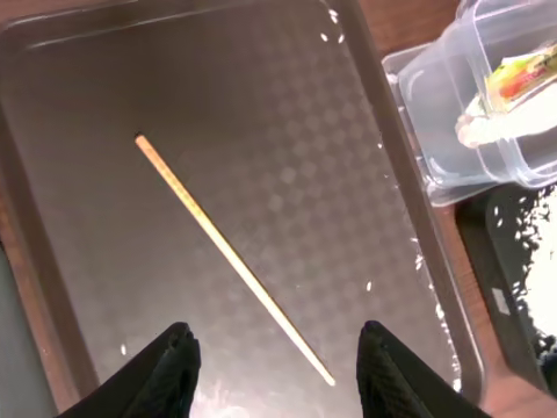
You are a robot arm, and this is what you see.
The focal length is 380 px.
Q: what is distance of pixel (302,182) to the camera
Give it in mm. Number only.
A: 304
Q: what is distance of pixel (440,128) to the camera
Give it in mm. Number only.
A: 304
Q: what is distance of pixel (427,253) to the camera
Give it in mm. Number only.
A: 326
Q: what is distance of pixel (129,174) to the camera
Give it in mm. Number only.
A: 272
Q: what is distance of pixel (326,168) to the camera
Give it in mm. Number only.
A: 311
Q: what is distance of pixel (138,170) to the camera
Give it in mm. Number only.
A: 274
